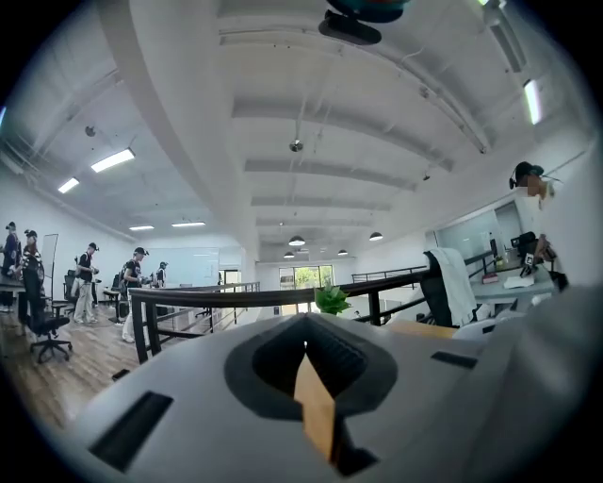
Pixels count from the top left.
From the camera, how far is the black railing @ (188, 297)?
(a) 0.18 metres
(b) 0.34 metres
(c) 0.63 metres
(c)
From the camera, how far is the small green plant @ (332, 300)?
(a) 0.90 metres
(b) 0.47 metres
(b)
From the camera, how far is the spot at pixel (351, 181)?
(a) 9.64 metres
(b) 6.02 metres
(c) 2.34 metres
(d) 3.75 metres
(d)
